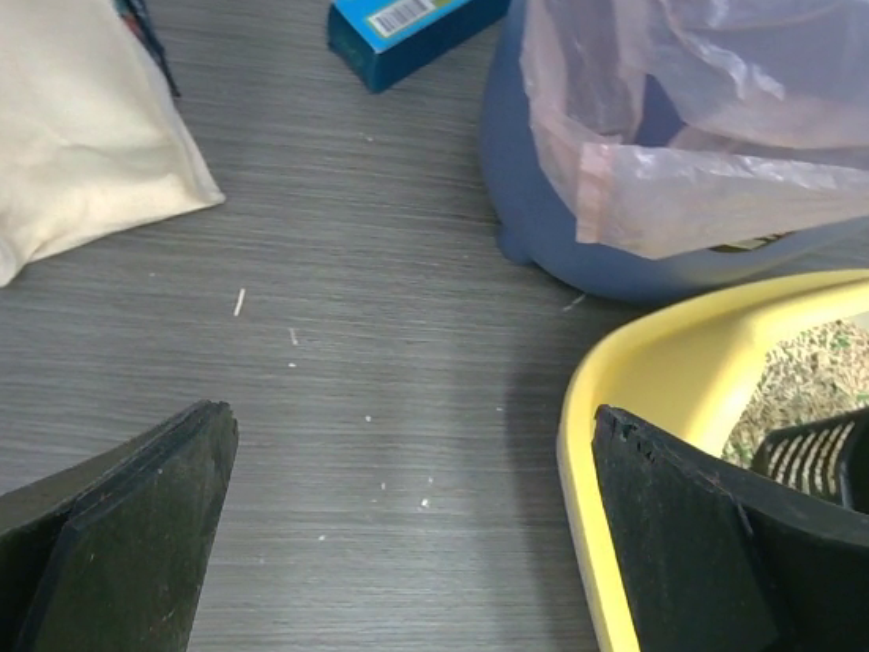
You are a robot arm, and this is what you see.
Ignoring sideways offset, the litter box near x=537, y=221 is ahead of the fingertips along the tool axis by 20 cm.
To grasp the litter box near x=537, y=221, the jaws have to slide right.
